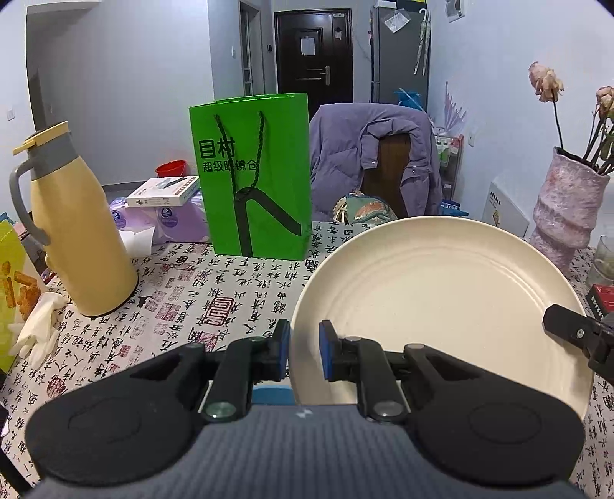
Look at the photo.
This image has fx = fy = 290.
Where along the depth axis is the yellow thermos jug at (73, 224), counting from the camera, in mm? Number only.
308

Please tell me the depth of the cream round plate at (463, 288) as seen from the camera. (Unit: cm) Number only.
18.6

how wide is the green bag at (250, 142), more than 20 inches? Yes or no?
no

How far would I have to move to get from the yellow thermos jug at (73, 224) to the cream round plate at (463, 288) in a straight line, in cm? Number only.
46.8

